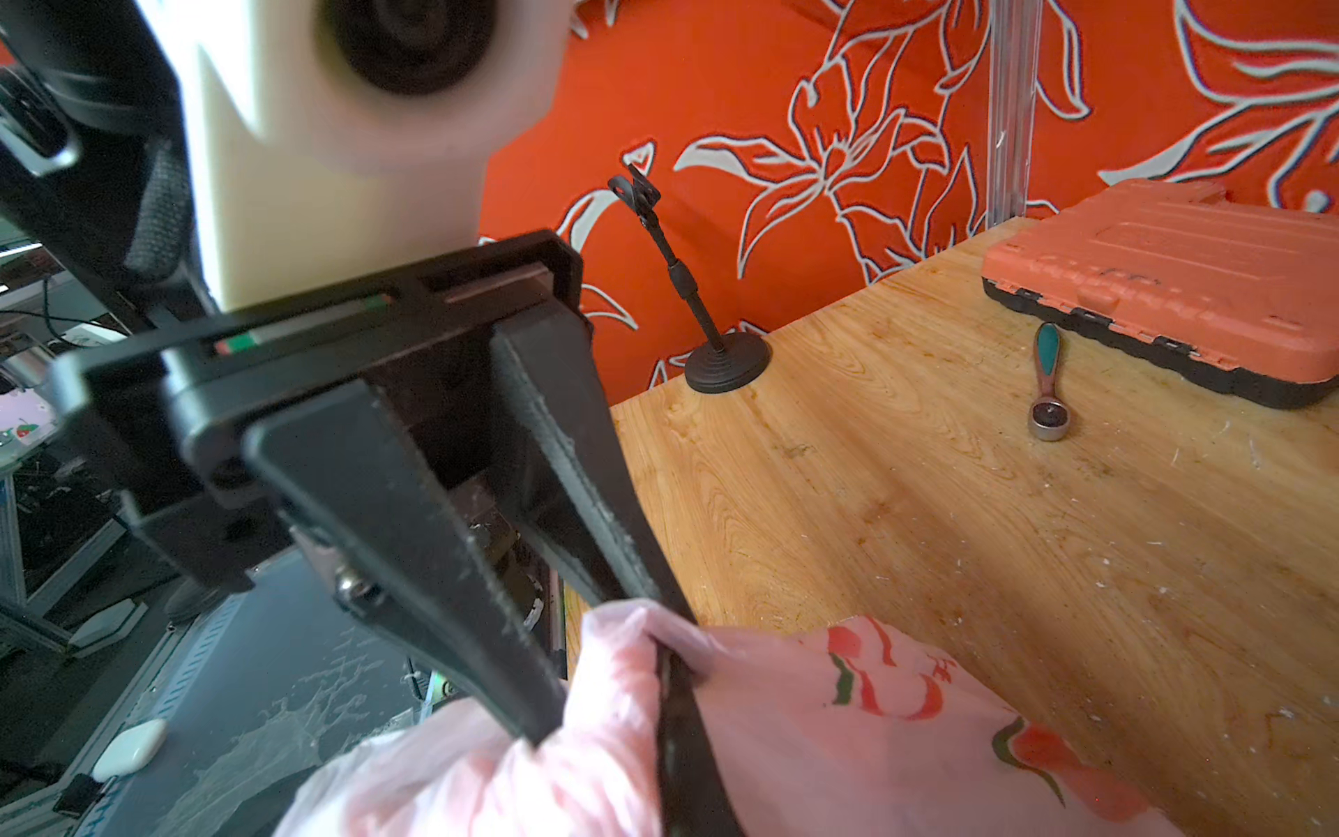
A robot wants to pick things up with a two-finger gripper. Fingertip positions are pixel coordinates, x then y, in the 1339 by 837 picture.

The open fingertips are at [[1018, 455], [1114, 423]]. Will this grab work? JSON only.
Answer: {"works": false, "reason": "slips"}

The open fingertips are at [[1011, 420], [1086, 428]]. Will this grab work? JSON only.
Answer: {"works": true}

